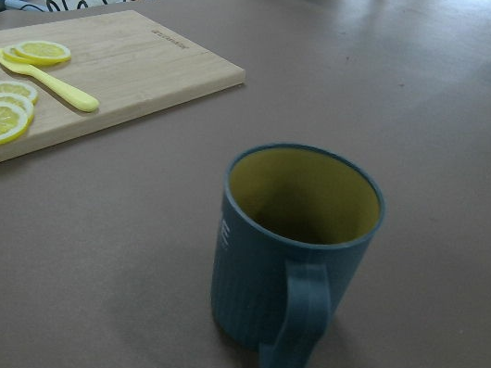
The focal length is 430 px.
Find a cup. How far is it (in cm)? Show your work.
Location: (303, 211)
Opposite edges: (232, 338), (326, 151)
Apparent size = sqrt((326 - 232)^2 + (338 - 151)^2) = 209 px
True size: about 11.9 cm
Depth = focal length * true size / apparent size = 430 * 11.9 / 209 = 24.5 cm
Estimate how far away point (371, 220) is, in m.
0.22
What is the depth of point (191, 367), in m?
0.24
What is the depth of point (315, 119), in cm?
47.8
